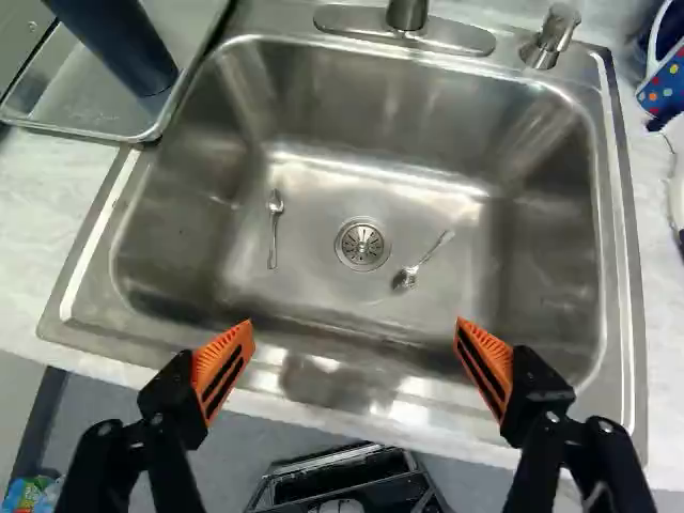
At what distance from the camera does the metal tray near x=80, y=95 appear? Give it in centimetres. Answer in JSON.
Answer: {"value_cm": 33.5}
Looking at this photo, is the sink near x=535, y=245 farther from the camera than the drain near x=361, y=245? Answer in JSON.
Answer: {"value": false}
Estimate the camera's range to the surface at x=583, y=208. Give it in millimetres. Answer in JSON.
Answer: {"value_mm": 320}
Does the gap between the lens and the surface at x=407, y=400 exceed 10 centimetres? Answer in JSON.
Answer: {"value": true}
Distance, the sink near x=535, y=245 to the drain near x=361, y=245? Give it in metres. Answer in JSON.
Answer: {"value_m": 0.291}
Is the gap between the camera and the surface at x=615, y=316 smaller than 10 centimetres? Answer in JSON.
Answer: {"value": false}
